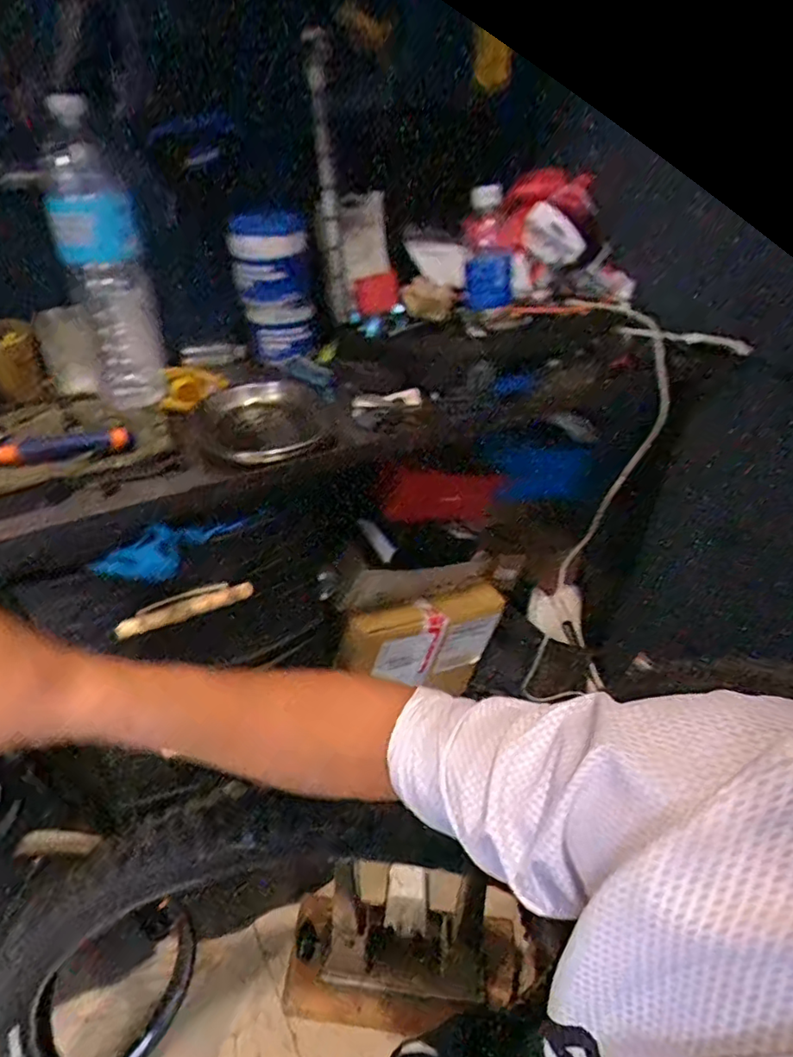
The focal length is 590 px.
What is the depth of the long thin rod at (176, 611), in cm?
61.8
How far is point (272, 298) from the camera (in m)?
0.783
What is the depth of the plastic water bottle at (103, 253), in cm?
72.1
